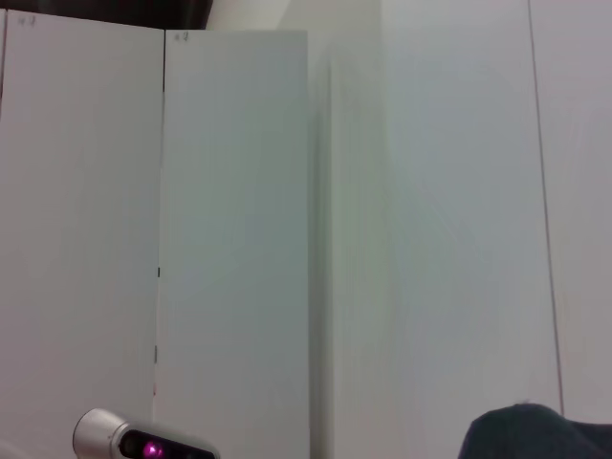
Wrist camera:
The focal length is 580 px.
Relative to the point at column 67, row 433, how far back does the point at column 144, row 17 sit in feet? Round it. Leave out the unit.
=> 9
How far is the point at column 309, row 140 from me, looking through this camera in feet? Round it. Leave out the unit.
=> 5
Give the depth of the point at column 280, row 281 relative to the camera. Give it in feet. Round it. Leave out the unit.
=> 4
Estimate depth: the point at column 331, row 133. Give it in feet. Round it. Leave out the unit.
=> 4
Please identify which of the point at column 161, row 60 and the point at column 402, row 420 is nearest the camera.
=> point at column 402, row 420
